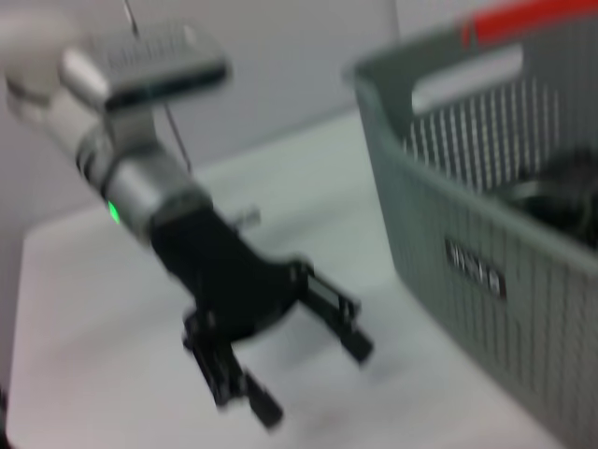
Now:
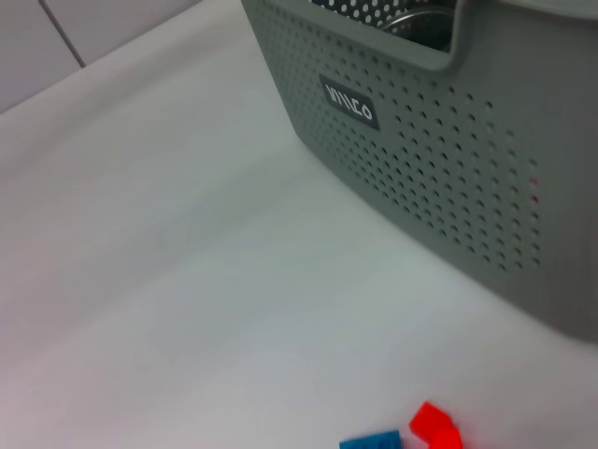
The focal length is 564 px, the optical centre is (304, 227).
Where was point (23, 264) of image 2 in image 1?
[116, 358]
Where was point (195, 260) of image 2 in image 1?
[286, 386]
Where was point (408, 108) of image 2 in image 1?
[548, 290]
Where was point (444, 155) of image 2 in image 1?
[580, 343]
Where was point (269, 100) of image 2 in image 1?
[368, 231]
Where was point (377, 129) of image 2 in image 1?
[503, 298]
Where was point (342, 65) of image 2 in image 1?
[476, 234]
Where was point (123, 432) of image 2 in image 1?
out of view
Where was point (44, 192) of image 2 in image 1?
[142, 287]
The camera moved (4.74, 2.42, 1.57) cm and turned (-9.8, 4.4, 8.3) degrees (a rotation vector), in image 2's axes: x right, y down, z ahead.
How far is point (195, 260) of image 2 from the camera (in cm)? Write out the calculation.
Same point in image 1: (286, 386)
Lens distortion: small
With the camera's turn undone = (286, 386) rotated by (9.8, -4.4, -8.3) degrees = (259, 290)
Shift in x = 259 - 195 = 64 px
Pixels from centre = 259 - 304 = -45 px
Depth = (focal length * move right - pixels from centre * move ahead) / shift = (564 * 4.74 - (-45) * 1.57) / 64 = (2673.36 - (-70.65)) / 64 = 2744.01 / 64 = 42.9 cm
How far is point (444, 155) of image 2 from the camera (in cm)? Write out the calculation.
Same point in image 1: (580, 343)
Lens distortion: small
With the camera's turn undone = (580, 343) rotated by (9.8, -4.4, -8.3) degrees = (531, 207)
Shift in x = 531 - 444 = 87 px
Pixels from centre = 531 - 304 = 227 px
Depth = (focal length * move right - pixels from centre * move ahead) / shift = (564 * 4.74 - 227 * 1.57) / 87 = (2673.36 - 356.39) / 87 = 2316.97 / 87 = 26.6 cm
